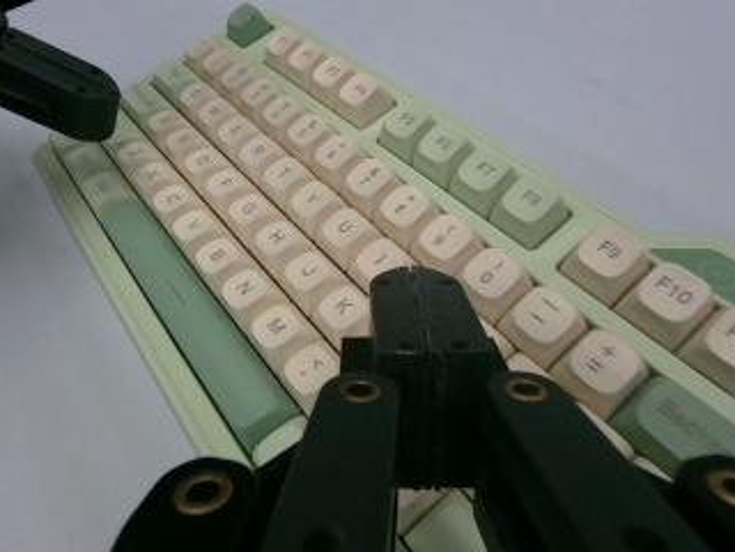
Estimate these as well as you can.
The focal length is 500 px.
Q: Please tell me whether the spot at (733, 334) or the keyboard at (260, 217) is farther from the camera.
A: Farther: the keyboard at (260, 217)
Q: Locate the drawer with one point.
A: No drawer in view, so I can't say.
